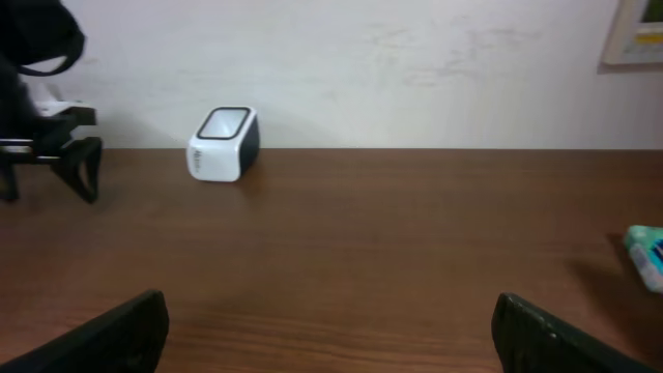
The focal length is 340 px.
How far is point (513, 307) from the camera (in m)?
0.085
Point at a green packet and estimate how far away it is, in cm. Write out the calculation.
Pixel: (646, 254)
Edge pixels: (643, 226), (643, 280)
Span in pixels = 280 - 226 = 54 px
True span ≈ 5.2 cm
Distance from the camera = focal length * true span / span in pixels = 340 * 5.2 / 54 = 32.7 cm
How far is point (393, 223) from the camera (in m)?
0.420
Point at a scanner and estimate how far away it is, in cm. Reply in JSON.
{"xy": [224, 144], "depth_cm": 51.5}
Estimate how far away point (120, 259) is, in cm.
38.3
